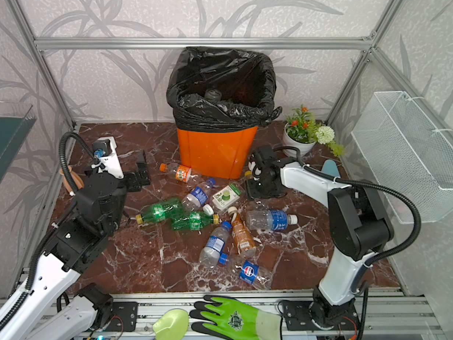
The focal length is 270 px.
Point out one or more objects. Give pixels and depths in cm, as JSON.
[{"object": "black bin liner bag", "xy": [215, 90], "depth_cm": 103.8}, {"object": "amber tea bottle", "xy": [239, 228], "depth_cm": 85.9}, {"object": "orange cap bottle near bin", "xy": [184, 174], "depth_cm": 99.2}]
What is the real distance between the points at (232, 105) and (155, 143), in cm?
50.5
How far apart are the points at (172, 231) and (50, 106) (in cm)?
71.7
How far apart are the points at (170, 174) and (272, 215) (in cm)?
38.3
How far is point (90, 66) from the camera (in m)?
1.051
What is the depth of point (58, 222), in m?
0.514
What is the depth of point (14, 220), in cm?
89.0
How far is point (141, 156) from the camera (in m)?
0.630
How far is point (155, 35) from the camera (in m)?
0.964
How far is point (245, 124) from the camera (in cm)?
76.4
